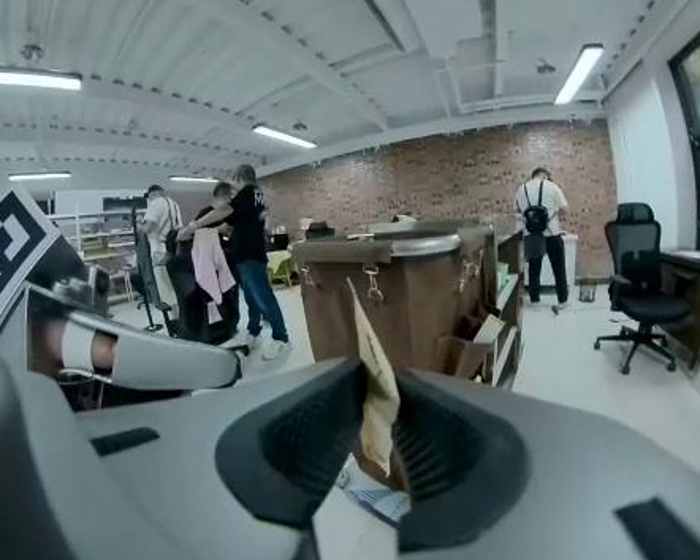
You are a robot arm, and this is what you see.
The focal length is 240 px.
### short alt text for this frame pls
Gripper holding thin tan item indoors

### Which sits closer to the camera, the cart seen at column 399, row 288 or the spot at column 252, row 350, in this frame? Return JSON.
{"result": "cart seen at column 399, row 288"}

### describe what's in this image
A wide-angle gripper view of a workshop-like room with a brown fabric-sided bin, several people standing around, a brick wall and an office chair.

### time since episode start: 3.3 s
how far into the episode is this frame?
3.3 s

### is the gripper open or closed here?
It's closed on a thin tan item.

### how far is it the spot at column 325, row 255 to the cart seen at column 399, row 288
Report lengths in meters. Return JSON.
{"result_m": 0.16}

